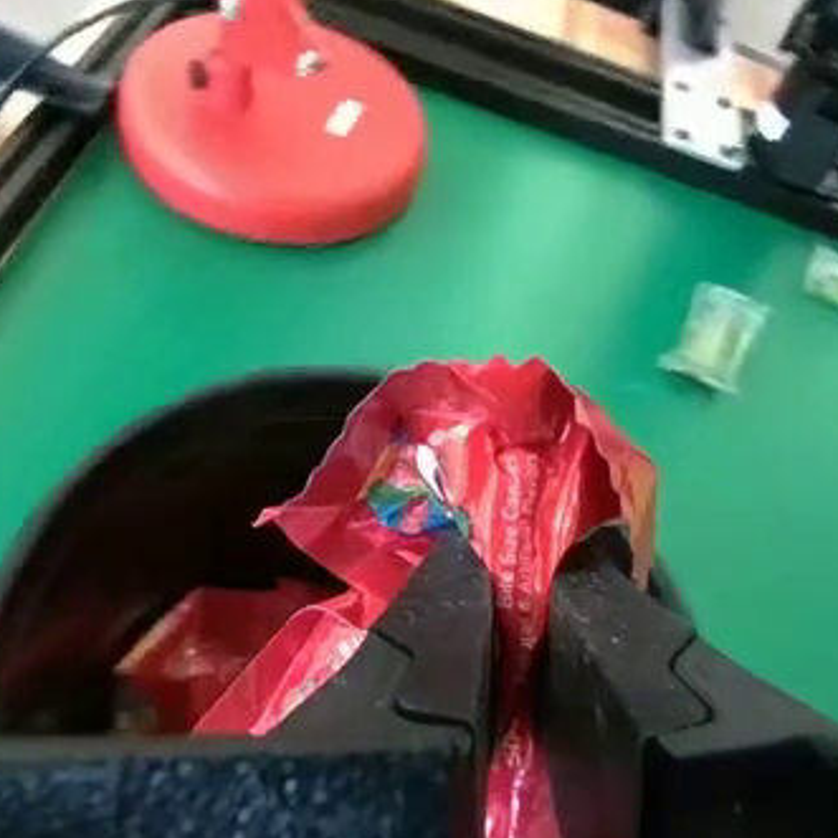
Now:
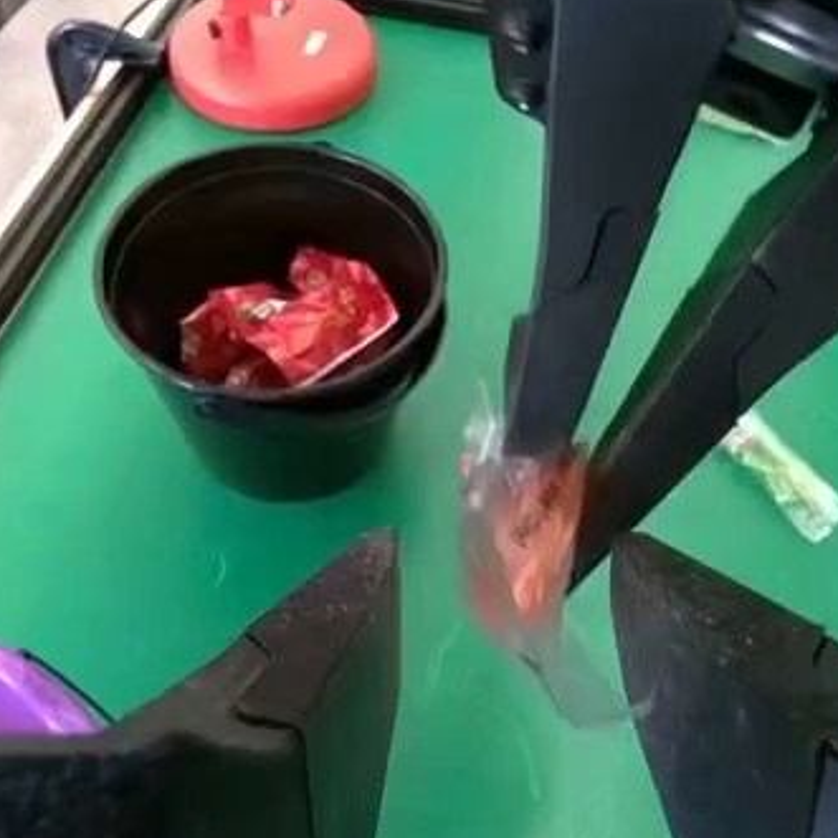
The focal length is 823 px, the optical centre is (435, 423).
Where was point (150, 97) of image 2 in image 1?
[82, 154]
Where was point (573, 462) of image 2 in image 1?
moved
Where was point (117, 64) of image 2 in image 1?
[34, 100]
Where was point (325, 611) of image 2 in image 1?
on the gripper
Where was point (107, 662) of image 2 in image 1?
out of view
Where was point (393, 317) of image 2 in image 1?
hidden
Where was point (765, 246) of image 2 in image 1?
moved
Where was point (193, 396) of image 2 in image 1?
out of view
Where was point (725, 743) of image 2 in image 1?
on the gripper
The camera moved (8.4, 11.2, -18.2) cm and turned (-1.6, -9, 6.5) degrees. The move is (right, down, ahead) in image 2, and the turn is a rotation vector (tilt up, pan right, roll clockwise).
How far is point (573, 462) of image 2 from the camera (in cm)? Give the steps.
Match in image 1: it moved, so can't triangulate
Estimated depth ≈ 11.0 cm
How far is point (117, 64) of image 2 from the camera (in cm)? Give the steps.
Match in image 1: (34, 100)
Lens distortion: small
Corrected for the turn = (34, 100) rotated by (1.6, 9, -6.5) degrees = (148, 133)
Disparity in y = 133 - 64 = 69 px
Pixels from centre = 133 - 423 = -290 px
Depth = (focal length * move down - pixels from centre * move ahead) / disparity = (823 * 11.2 - (-290) * (-18.2)) / 69 = (9217.6 - 5278) / 69 = 3939.6 / 69 = 57.1 cm
